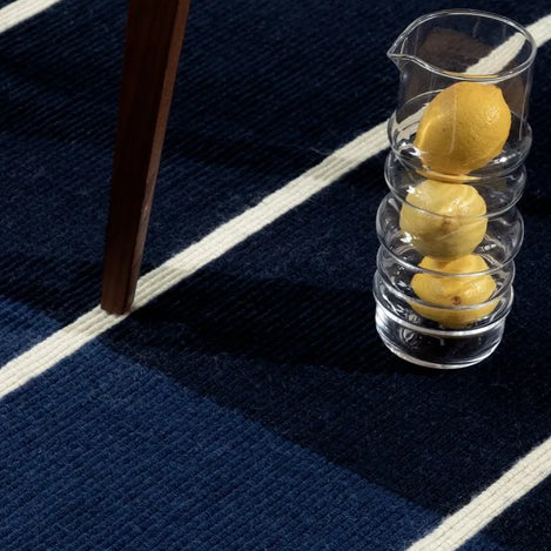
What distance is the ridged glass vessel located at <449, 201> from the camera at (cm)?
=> approx. 170.6 centimetres
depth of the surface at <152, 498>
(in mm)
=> approx. 1691 millimetres
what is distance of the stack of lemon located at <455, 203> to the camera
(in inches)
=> approx. 67.2 inches
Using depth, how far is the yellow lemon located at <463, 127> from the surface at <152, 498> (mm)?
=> approx. 304 millimetres
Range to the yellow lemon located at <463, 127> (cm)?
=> approx. 167.1 centimetres
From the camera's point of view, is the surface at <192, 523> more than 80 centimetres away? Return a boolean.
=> true
